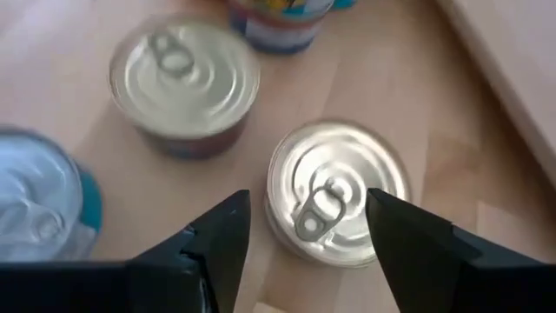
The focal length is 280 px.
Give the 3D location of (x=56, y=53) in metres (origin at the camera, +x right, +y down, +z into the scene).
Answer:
(-0.156, -0.073, 0.199)

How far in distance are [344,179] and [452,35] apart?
0.24 meters

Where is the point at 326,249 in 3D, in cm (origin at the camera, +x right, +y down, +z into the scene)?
(2.6, 4.8, 14.5)

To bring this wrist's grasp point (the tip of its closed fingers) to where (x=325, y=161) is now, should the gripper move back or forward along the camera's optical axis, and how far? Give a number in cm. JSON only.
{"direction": "forward", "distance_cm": 5.3}

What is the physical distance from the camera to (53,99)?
0.614 feet

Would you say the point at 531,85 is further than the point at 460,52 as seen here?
No

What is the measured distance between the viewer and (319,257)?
5.65 inches

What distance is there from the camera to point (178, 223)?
6.86 inches

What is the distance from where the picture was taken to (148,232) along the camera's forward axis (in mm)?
169

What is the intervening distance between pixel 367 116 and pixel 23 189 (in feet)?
0.74

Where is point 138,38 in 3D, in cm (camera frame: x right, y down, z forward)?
(-8.3, -7.1, 16.9)

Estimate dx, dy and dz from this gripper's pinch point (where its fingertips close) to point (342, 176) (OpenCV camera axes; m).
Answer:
(0.028, -0.007, 0.052)

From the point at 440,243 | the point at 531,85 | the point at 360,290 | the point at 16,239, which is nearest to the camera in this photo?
the point at 440,243

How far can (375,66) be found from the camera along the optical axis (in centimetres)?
25.4

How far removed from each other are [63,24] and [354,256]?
257 mm

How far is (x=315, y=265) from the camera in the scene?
181 mm

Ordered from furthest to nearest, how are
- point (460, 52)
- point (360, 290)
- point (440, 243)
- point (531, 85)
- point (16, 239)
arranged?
point (460, 52) > point (531, 85) > point (360, 290) > point (16, 239) > point (440, 243)

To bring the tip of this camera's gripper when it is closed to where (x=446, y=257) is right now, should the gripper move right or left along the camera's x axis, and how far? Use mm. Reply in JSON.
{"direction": "right", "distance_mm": 27}

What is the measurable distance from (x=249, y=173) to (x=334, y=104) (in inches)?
3.62

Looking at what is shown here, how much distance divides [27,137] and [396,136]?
0.802ft

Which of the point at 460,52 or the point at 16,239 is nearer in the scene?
the point at 16,239

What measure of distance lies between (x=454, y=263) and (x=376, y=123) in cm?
18.5

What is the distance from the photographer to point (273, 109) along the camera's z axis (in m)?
0.22

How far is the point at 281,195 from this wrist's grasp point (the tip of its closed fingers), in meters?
0.04

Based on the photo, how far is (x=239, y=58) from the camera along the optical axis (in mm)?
180

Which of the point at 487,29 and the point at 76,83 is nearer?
the point at 76,83

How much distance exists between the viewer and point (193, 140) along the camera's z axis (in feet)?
0.52
